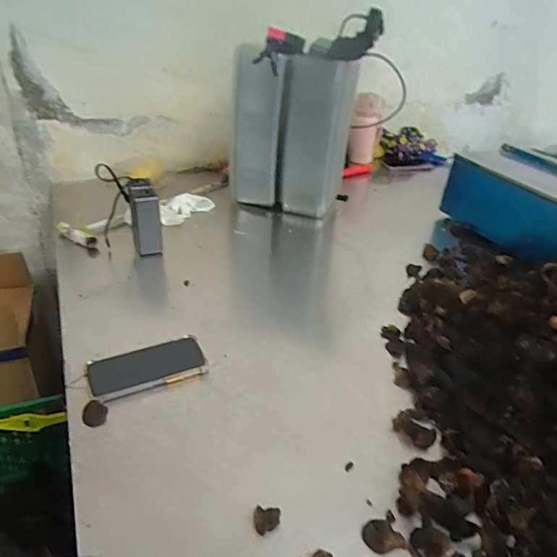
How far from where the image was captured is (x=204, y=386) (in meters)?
0.662

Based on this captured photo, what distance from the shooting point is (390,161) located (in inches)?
61.12

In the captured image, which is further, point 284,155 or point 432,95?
point 432,95

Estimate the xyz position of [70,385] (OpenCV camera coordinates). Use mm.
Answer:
(-295, 153, 652)

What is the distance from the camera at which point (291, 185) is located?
1.133 metres

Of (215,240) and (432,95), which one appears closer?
(215,240)

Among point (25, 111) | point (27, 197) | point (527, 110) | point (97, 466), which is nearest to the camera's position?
point (97, 466)

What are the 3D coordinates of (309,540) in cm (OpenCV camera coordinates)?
(3.4, 27.9, 48.9)

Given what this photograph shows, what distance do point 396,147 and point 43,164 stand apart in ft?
3.591

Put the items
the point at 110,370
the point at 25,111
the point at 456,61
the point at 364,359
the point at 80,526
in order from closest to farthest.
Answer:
the point at 80,526, the point at 110,370, the point at 364,359, the point at 25,111, the point at 456,61

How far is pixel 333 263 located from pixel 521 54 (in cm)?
119.5

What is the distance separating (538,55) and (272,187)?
4.176 feet

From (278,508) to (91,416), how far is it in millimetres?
274

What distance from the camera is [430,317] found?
80.3 centimetres

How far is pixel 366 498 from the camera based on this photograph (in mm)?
533

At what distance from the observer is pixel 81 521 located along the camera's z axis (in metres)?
0.486

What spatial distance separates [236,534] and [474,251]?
825 millimetres

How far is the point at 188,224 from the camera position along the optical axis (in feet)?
3.640

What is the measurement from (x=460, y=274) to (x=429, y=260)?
0.088m

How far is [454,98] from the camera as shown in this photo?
5.546 feet

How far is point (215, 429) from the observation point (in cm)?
59.6

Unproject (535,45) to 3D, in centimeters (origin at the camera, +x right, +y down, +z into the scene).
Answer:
(93.7, -85.0, 167.4)
